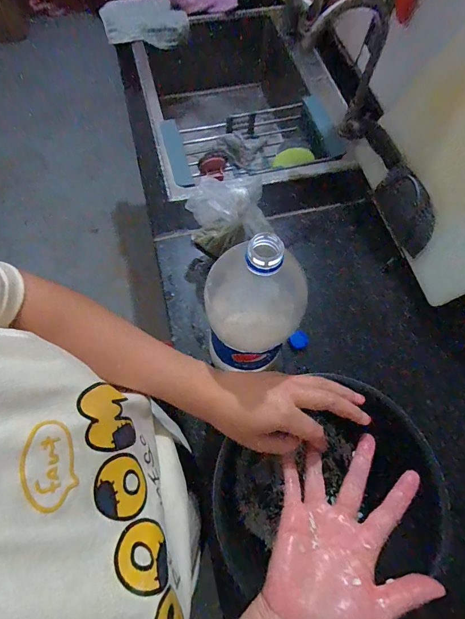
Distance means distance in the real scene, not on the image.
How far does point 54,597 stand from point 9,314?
192mm

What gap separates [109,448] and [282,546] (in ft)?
0.61

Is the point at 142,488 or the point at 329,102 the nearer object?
the point at 142,488

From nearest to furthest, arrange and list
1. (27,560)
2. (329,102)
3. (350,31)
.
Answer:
(27,560) → (350,31) → (329,102)

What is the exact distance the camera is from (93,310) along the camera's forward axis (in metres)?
0.32

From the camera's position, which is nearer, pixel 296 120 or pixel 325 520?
pixel 325 520

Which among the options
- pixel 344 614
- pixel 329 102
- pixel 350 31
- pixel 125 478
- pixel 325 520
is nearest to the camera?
pixel 125 478

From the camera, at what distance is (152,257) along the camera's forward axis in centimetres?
63.3

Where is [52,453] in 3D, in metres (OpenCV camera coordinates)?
(-0.107, 0.085, 0.202)

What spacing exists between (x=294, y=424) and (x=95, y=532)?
18.4 cm

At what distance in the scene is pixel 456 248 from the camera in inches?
20.20

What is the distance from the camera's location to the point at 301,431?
1.062ft

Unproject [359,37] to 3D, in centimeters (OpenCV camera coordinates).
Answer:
(27.8, -59.9, 73.2)

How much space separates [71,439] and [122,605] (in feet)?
0.31

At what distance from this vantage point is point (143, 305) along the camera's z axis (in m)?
0.60

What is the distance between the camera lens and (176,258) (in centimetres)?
62.3

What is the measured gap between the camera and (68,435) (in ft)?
0.70

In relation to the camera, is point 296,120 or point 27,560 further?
point 296,120

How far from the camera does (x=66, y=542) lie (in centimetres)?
19.0

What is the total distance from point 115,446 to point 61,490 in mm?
47

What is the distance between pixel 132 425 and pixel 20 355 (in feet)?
0.33

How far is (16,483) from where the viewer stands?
182 millimetres

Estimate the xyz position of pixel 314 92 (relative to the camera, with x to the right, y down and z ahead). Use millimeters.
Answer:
(200, -533, 818)
